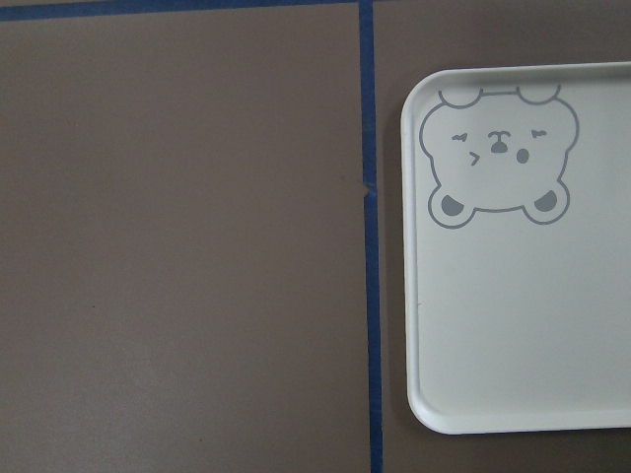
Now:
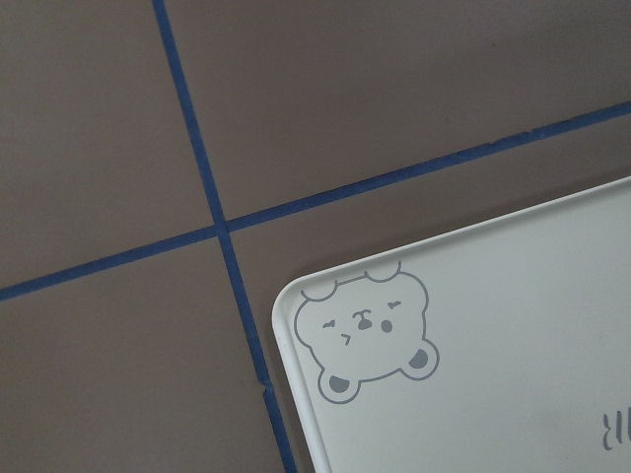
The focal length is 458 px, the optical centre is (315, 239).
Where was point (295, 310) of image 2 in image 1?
[425, 112]
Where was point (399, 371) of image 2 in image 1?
[521, 208]
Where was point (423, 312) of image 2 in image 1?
[567, 151]
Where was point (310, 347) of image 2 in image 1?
[431, 157]
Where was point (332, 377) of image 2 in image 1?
[446, 197]
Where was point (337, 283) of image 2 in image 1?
[482, 92]
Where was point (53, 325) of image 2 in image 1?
[145, 61]
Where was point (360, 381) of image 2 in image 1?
[475, 209]
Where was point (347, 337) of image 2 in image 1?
[475, 157]
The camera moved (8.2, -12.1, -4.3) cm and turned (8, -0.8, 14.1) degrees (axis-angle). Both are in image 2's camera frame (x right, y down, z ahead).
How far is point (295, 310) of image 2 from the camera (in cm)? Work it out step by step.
In image 1: (425, 112)
Lens distortion: small
With the camera's turn undone = (425, 112) rotated by (-8, 0.8, -14.1) degrees = (402, 155)
Shift in y = 155 - 310 = -155 px
Pixels from centre = 155 - 239 = -84 px
Depth = (focal length * move down - pixels from centre * move ahead) / shift = (458 * (-12.1) - (-84) * (-4.3)) / (-155) = (-5541.8 - 361.2) / (-155) = -5903 / (-155) = 38.1 cm
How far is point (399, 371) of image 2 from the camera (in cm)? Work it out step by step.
In image 1: (521, 208)
Lens distortion: small
With the camera's turn undone = (521, 208) rotated by (-8, 0.8, -14.1) degrees = (521, 221)
Shift in y = 221 - 371 = -150 px
Pixels from centre = 221 - 239 = -18 px
Depth = (focal length * move down - pixels from centre * move ahead) / shift = (458 * (-12.1) - (-18) * (-4.3)) / (-150) = (-5541.8 - 77.4) / (-150) = -5619.2 / (-150) = 37.5 cm
